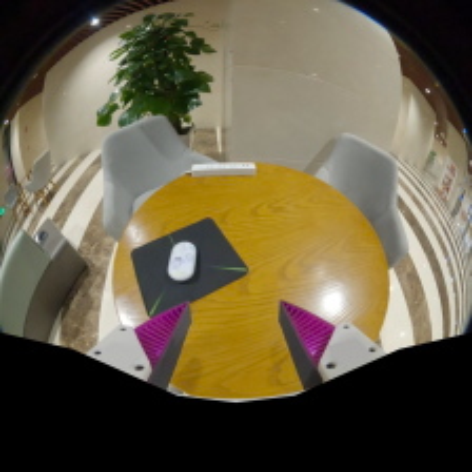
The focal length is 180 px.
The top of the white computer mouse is 0.030 m above the table.
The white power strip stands 0.029 m high.
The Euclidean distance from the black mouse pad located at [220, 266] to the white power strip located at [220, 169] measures 0.388 m.
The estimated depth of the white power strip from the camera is 0.647 m.
